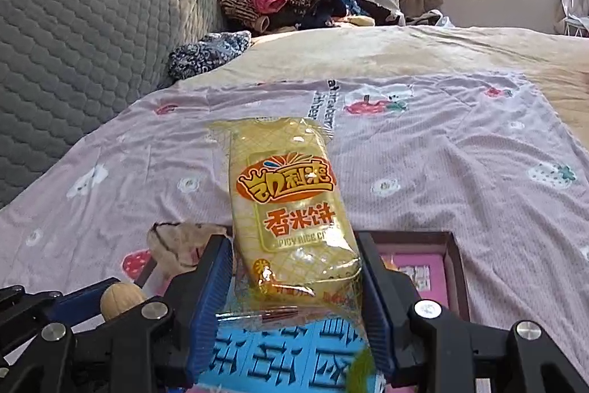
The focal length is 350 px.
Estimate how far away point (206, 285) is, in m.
0.090
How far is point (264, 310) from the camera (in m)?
0.100
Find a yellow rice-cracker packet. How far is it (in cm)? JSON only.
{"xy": [290, 226], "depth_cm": 10.9}
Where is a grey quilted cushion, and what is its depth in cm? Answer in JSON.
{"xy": [16, 87], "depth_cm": 59.6}
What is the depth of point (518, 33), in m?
1.127
